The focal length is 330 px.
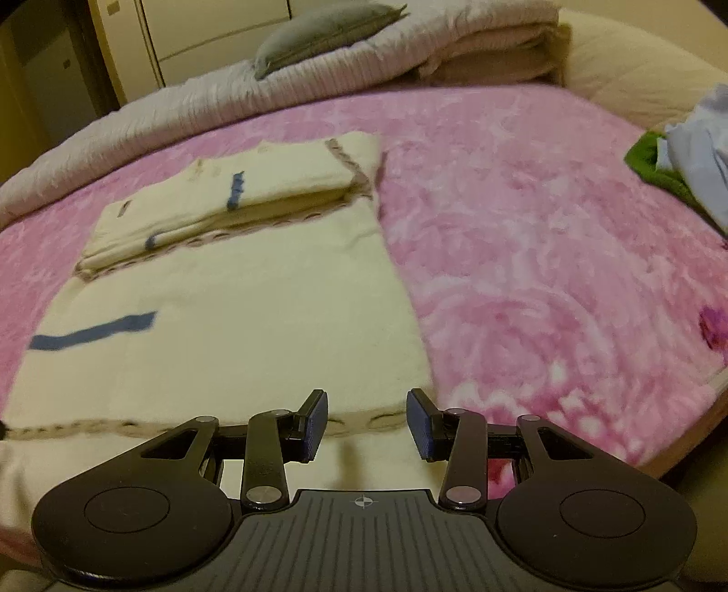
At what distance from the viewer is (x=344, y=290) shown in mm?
249

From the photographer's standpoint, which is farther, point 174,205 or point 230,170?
point 230,170

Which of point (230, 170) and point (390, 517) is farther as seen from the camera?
point (230, 170)

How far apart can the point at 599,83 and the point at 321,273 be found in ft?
3.024

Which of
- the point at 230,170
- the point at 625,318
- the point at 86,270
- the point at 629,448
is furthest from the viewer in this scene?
the point at 230,170

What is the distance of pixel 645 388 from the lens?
17.1cm

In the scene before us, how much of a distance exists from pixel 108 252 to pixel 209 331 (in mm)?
254

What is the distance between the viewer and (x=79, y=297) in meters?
0.301

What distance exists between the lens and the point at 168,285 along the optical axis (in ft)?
0.931

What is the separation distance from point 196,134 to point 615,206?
85.0 cm

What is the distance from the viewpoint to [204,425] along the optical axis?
80mm

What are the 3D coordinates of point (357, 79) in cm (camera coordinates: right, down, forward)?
(-1.5, -54.2, 65.5)

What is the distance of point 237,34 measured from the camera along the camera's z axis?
1.373 meters

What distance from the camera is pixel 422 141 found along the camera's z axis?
46.9 centimetres

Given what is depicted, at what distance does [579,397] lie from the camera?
0.587 feet

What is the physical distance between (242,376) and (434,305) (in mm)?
146

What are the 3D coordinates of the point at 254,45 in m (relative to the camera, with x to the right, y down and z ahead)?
(-0.662, -1.591, 1.469)

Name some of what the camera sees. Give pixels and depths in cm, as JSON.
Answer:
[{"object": "grey quilt", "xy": [272, 91], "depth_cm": 63.4}, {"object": "cream knitted garment", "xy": [237, 328], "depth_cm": 23.6}, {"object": "pillow", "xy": [328, 32], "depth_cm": 60.8}, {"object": "pink rose-patterned blanket", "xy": [546, 227], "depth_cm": 29.4}]
